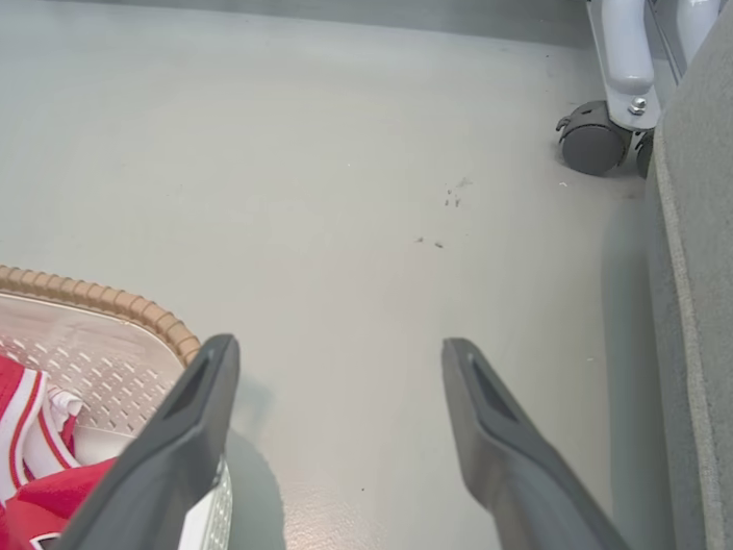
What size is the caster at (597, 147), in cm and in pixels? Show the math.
Actual size ≈ 5.8 cm
Opposite edges: (573, 112), (611, 167)
Size in the image = √((611 - 573)² + (167 - 112)²) = 67 px
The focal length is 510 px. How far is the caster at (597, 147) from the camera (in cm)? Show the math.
Distance from the camera = focal length · actual size / size in the image = 510 · 5.8 / 67 = 44.1 cm
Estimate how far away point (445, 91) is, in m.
0.520
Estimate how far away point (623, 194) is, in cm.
44.1
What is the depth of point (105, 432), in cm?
31.5
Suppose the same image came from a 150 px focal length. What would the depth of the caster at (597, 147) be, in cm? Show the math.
Distance from the camera = focal length · actual size / size in the image = 150 · 5.8 / 67 = 13.0 cm
